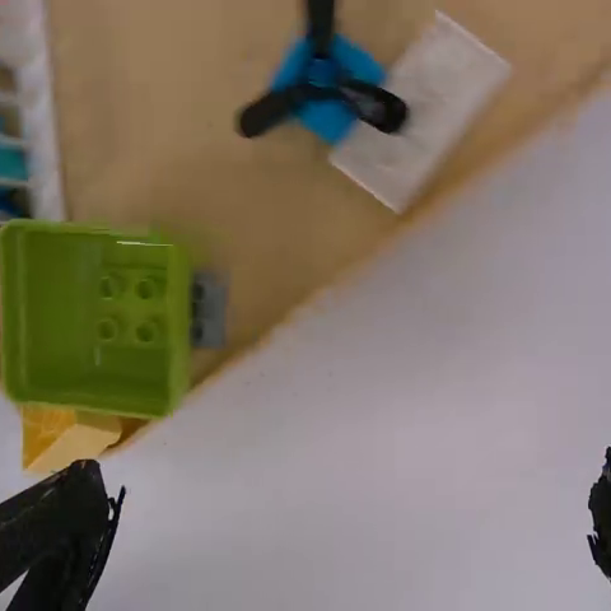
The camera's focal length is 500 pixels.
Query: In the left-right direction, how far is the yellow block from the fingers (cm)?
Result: left: 10.3
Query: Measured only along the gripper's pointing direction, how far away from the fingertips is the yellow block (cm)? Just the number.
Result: 7.7
